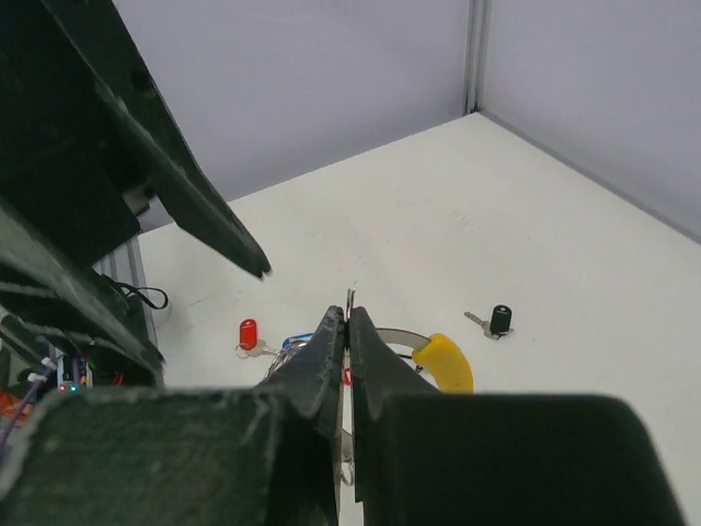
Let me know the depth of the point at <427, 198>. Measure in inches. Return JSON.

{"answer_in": 27.7}

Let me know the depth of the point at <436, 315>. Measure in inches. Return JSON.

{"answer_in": 21.2}

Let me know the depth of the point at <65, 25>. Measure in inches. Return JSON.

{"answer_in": 5.4}

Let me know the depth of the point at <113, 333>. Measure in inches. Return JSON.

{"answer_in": 5.1}

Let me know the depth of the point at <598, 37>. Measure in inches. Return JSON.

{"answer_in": 24.3}

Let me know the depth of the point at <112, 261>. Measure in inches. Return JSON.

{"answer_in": 26.6}

